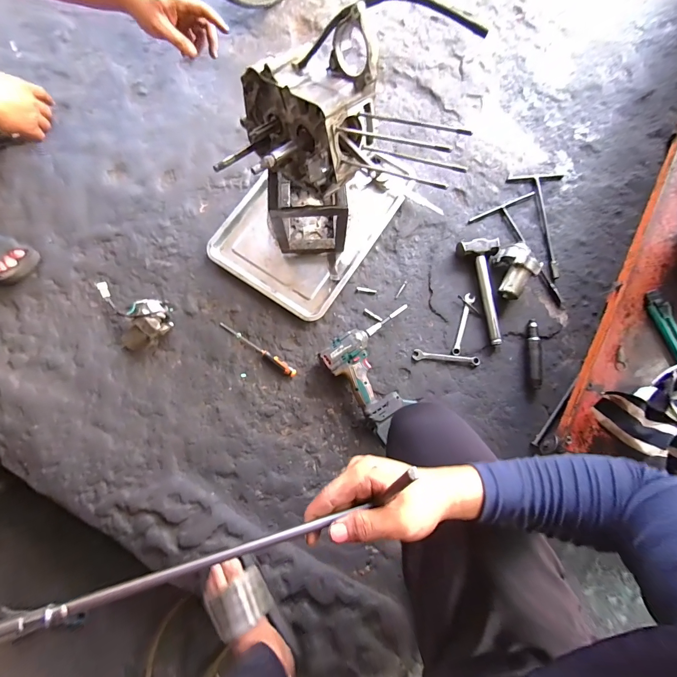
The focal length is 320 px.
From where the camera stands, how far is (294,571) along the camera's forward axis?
66.1cm

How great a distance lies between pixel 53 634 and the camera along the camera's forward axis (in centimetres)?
76.3

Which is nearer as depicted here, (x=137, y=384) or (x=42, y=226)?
(x=137, y=384)

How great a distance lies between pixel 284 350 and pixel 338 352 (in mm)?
150

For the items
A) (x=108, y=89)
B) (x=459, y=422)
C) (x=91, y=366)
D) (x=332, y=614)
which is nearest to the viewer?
(x=459, y=422)

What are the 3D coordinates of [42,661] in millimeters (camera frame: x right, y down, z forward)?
(-684, 747, 750)

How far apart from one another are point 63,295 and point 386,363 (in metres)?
0.815

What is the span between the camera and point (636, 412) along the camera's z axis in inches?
20.35

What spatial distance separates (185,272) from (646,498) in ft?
2.977

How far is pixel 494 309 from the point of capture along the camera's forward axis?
0.774 meters

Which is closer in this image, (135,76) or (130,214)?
(130,214)

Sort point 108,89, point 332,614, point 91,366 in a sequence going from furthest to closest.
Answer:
point 108,89, point 91,366, point 332,614

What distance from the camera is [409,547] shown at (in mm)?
446

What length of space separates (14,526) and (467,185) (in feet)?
4.858

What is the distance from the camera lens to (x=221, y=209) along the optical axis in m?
0.851

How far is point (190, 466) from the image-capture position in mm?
714

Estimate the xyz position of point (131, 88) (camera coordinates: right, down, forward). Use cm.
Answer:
(-59.5, -71.8, 93.3)

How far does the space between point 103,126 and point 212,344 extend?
70.8 cm

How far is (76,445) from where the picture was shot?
0.706m

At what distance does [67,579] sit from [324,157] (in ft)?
4.334

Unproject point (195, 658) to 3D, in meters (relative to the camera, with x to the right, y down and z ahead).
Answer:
(-0.343, 0.767, 0.779)

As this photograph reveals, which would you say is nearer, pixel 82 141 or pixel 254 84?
pixel 254 84

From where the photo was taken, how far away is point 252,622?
0.539 metres
